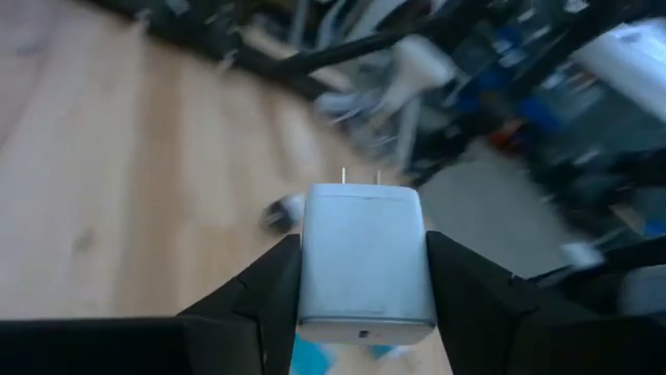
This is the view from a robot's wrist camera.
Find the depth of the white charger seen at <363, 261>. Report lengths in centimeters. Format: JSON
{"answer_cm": 9.6}

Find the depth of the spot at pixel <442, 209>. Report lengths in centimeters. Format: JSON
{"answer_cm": 285.5}

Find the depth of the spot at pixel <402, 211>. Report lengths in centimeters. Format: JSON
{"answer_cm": 10.5}

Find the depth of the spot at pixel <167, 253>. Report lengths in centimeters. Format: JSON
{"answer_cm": 23.6}

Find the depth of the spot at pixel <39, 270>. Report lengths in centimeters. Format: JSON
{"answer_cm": 18.4}

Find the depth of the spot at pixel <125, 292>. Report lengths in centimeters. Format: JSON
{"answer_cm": 20.3}

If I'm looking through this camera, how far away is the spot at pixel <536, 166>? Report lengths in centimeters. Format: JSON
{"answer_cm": 530.3}

